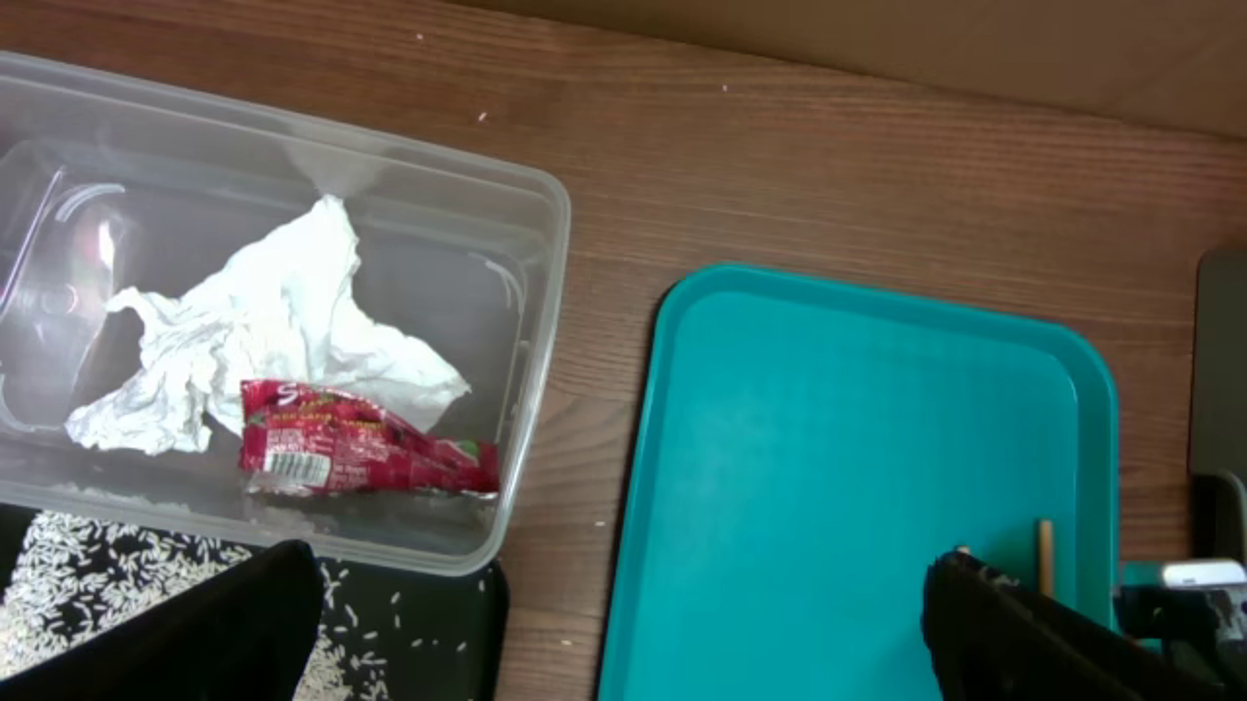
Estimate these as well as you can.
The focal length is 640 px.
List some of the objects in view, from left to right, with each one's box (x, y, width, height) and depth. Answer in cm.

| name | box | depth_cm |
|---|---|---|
| clear plastic bin | [0, 53, 571, 521] | 36.4 |
| black tray | [0, 504, 509, 197] | 34.3 |
| crumpled white tissue | [66, 197, 404, 257] | 33.7 |
| red snack wrapper | [240, 380, 259, 115] | 32.4 |
| teal plastic tray | [598, 267, 520, 434] | 38.7 |

